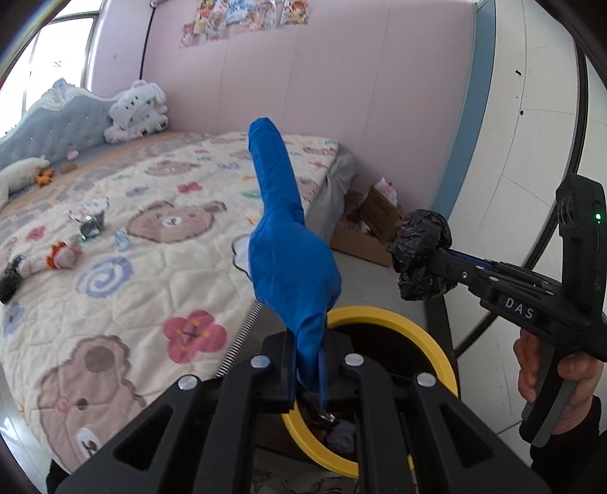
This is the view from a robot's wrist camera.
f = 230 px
Query: For this image, determine the depth of the blue bag at column 288, row 258.
A) 20.7 cm
B) 30.4 cm
C) 9.6 cm
D) 14.1 cm
Result: C)
Query: please estimate depth for the crumpled black bag at column 421, row 254
A) 48.6 cm
B) 29.4 cm
C) 10.8 cm
D) 17.8 cm
Result: D)
Query: Range to pixel column 261, row 266?
A) 5.8 cm
B) 9.7 cm
C) 3.4 cm
Result: B)
Query: How far away from the viewer does pixel column 321, row 96 sit?
A) 133.8 cm
B) 225.3 cm
C) 79.5 cm
D) 47.2 cm
Result: A)
Query: Which of pixel column 241, row 237 and pixel column 191, row 268 is at the front, depth-wise?
A) pixel column 241, row 237
B) pixel column 191, row 268
Result: B)
Query: Depth estimate for pixel column 400, row 164, please.
A) 143.6 cm
B) 307.8 cm
C) 659.8 cm
D) 1414.3 cm
Result: A)
